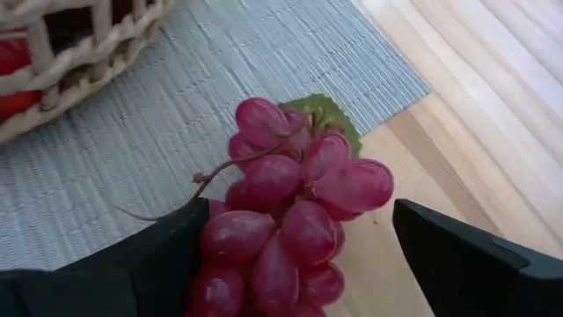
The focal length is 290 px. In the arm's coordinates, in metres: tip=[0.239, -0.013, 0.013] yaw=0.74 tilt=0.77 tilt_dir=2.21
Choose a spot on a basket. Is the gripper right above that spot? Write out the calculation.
Basket: at (86, 35)
Spot straight below the gripper: (308, 209)
Gap right in the picture ≈ -0.090 m
Gap up in the picture ≈ 0.062 m
Picture right, in the arm's axes = (cos(yaw), sin(yaw)) = (cos(0.74), sin(0.74)) = (0.738, 0.674)
Picture up, in the arm's axes = (-sin(yaw), cos(yaw)) = (-0.674, 0.738)
Move = gap right × picture right + gap up × picture up = -0.090 × (0.738, 0.674) + 0.062 × (-0.674, 0.738) = (-0.108, -0.015) m
Target = tip + move = (0.239, -0.013) + (-0.108, -0.015) = (0.131, -0.028) m
Distance to move = √((-0.108)² + (-0.015)²) = 0.109 m
Lined up (within 0.02 m)? 0.109 ≥ 0.02, so no
